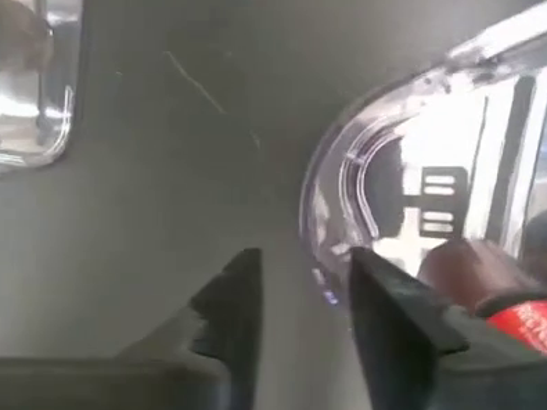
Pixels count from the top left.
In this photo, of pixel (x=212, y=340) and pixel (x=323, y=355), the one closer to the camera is pixel (x=212, y=340).
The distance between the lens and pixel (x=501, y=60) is 18.3 cm.
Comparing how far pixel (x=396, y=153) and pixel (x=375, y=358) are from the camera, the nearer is pixel (x=375, y=358).
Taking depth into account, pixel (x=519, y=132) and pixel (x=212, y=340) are 16.6 cm apart.
